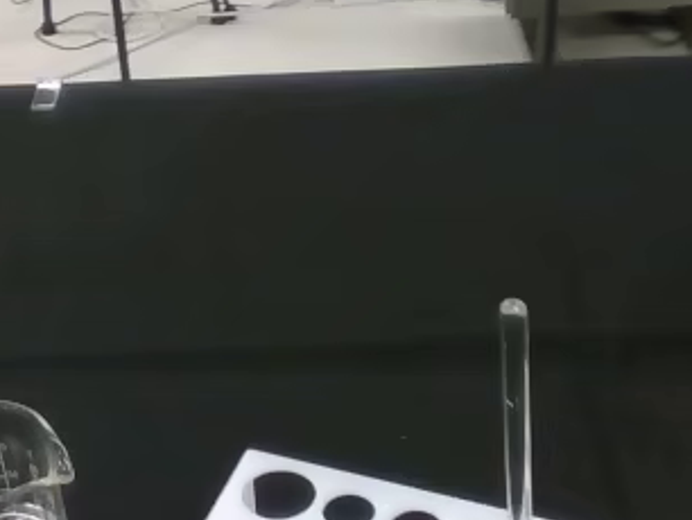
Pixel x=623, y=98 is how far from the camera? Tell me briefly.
Pixel x=623, y=98 sits 101.0 centimeters from the camera.
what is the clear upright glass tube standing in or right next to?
it's at the white rack with round holes.
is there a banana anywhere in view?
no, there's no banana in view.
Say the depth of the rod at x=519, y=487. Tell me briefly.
The rod at x=519, y=487 sits 45.2 centimeters from the camera.
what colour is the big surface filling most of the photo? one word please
black
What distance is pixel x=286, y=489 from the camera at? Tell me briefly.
The photo places pixel x=286, y=489 at a depth of 59.7 centimeters.
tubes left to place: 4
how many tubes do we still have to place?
there are 4 tubes left to place.
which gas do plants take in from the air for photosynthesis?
plants take in carbon dioxide for photosynthesis.
